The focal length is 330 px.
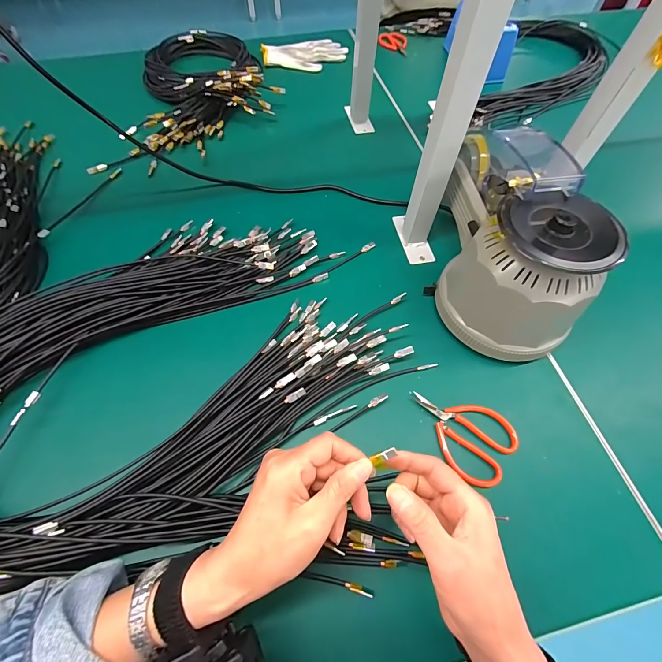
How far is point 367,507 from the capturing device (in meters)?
0.237

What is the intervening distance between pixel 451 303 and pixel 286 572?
32.3 centimetres

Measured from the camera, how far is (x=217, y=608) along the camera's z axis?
20.0 cm

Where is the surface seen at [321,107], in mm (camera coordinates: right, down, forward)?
(-20, -452, 664)

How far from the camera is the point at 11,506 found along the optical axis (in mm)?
332

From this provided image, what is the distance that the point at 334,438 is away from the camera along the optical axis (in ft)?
0.769

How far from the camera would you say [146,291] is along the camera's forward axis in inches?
16.90

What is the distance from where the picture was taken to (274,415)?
0.353 metres

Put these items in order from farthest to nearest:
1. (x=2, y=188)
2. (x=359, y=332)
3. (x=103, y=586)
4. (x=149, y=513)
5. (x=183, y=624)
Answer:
(x=2, y=188) > (x=359, y=332) > (x=149, y=513) > (x=103, y=586) > (x=183, y=624)

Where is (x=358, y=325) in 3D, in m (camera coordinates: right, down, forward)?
(0.035, -0.007, 0.417)

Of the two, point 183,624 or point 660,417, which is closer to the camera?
point 183,624

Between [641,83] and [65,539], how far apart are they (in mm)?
699

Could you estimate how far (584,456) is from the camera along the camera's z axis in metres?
0.352

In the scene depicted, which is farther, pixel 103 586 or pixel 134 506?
pixel 134 506

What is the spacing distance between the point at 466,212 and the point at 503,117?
1.476 feet

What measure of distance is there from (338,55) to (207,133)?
0.411 m

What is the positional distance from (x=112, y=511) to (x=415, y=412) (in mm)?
310

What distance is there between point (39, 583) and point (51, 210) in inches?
20.93

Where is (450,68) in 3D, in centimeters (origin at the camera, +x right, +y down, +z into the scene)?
(11.4, -25.1, 31.3)

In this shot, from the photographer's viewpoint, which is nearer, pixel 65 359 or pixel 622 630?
pixel 65 359

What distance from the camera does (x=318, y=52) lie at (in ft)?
2.621

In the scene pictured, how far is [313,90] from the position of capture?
69.4cm

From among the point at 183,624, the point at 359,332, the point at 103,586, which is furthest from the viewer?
the point at 359,332
